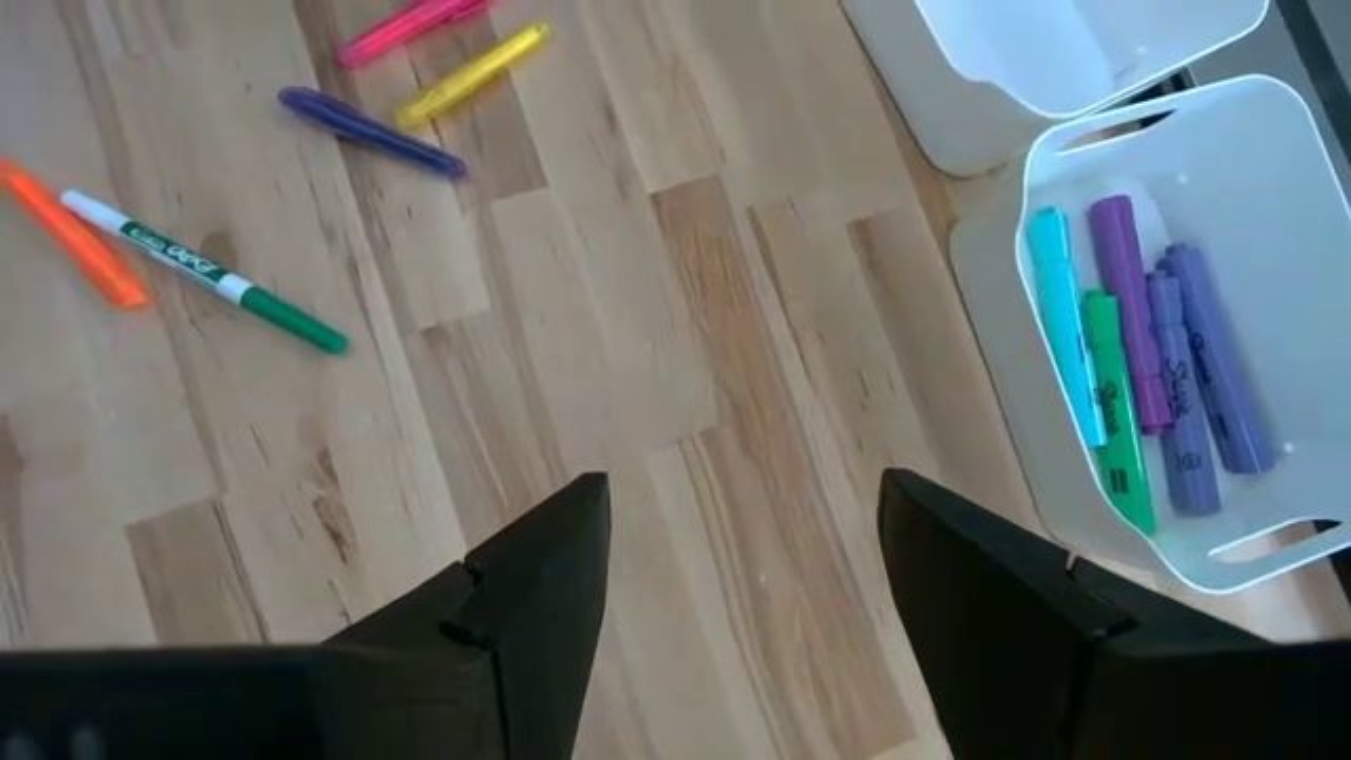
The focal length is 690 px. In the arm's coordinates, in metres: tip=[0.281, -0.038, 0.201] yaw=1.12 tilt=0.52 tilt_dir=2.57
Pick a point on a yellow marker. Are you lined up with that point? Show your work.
Yellow marker: at (448, 93)
Where the gripper would land: (678, 494)
Offset right in the picture ≈ -0.111 m
Offset up in the picture ≈ 0.186 m
Picture right, in the arm's axes = (cos(yaw), sin(yaw)) = (cos(1.12), sin(1.12)) = (0.436, 0.900)
Picture up, in the arm's axes = (-sin(yaw), cos(yaw)) = (-0.900, 0.436)
Move = offset right * picture right + offset up * picture up = -0.111 * (0.436, 0.900) + 0.186 * (-0.900, 0.436) = (-0.216, -0.019) m
Target = tip + move = (0.281, -0.038) + (-0.216, -0.019) = (0.065, -0.057) m
Distance to move = sqrt((-0.216)^2 + (-0.019)^2) = 0.217 m
Lined up (within 0.02 m)? 0.217 >= 0.02, so no
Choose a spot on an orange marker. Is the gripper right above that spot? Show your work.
Orange marker: at (110, 275)
Where the gripper would land: (678, 494)
Offset right in the picture ≈ -0.249 m
Offset up in the picture ≈ 0.093 m
Picture right, in the arm's axes = (cos(yaw), sin(yaw)) = (cos(1.12), sin(1.12)) = (0.436, 0.900)
Picture up, in the arm's axes = (-sin(yaw), cos(yaw)) = (-0.900, 0.436)
Move = offset right * picture right + offset up * picture up = -0.249 * (0.436, 0.900) + 0.093 * (-0.900, 0.436) = (-0.192, -0.184) m
Target = tip + move = (0.281, -0.038) + (-0.192, -0.184) = (0.089, -0.222) m
Distance to move = sqrt((-0.192)^2 + (-0.184)^2) = 0.266 m
Lined up (within 0.02 m)? 0.266 >= 0.02, so no
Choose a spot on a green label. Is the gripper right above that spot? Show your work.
Green label: at (161, 245)
Where the gripper would land: (678, 494)
Offset right in the picture ≈ -0.231 m
Offset up in the picture ≈ 0.107 m
Picture right, in the arm's axes = (cos(yaw), sin(yaw)) = (cos(1.12), sin(1.12)) = (0.436, 0.900)
Picture up, in the arm's axes = (-sin(yaw), cos(yaw)) = (-0.900, 0.436)
Move = offset right * picture right + offset up * picture up = -0.231 * (0.436, 0.900) + 0.107 * (-0.900, 0.436) = (-0.197, -0.161) m
Target = tip + move = (0.281, -0.038) + (-0.197, -0.161) = (0.084, -0.199) m
Distance to move = sqrt((-0.197)^2 + (-0.161)^2) = 0.254 m
Lined up (within 0.02 m)? 0.254 >= 0.02, so no
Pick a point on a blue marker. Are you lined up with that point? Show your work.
Blue marker: at (1048, 229)
Where the gripper would land: (678, 494)
Offset right in the picture ≈ 0.183 m
Offset up in the picture ≈ 0.130 m
Picture right, in the arm's axes = (cos(yaw), sin(yaw)) = (cos(1.12), sin(1.12)) = (0.436, 0.900)
Picture up, in the arm's axes = (-sin(yaw), cos(yaw)) = (-0.900, 0.436)
Move = offset right * picture right + offset up * picture up = 0.183 * (0.436, 0.900) + 0.130 * (-0.900, 0.436) = (-0.037, 0.221) m
Target = tip + move = (0.281, -0.038) + (-0.037, 0.221) = (0.244, 0.183) m
Distance to move = sqrt((-0.037)^2 + 0.221^2) = 0.224 m
Lined up (within 0.02 m)? 0.224 >= 0.02, so no
